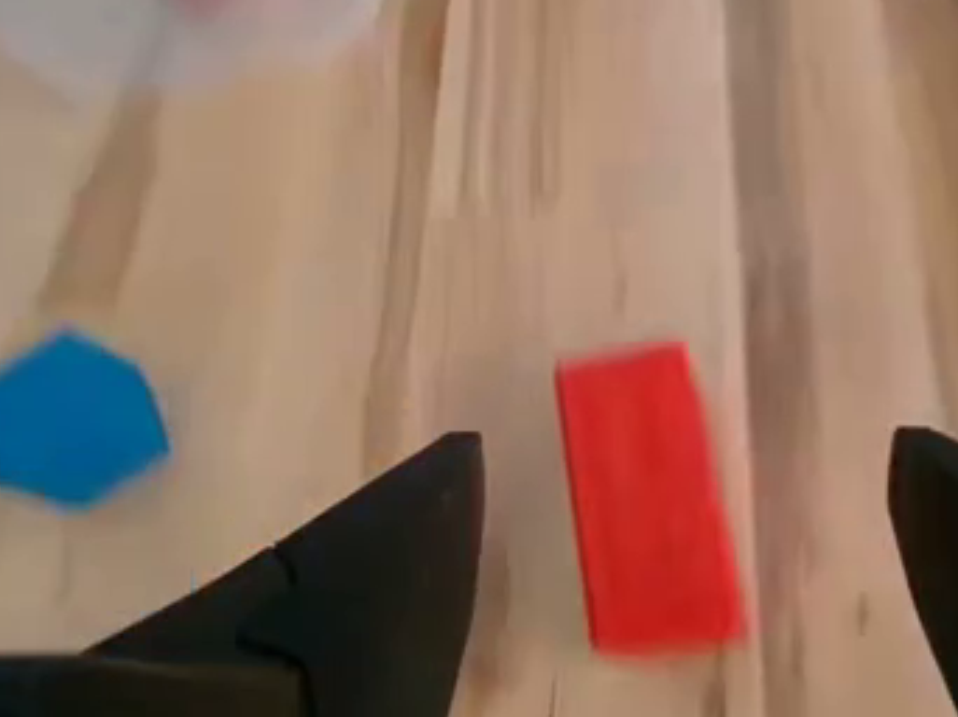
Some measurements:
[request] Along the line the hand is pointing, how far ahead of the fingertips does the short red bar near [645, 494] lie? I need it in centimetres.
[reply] 6.3 cm
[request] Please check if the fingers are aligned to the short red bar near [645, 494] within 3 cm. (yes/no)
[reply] No
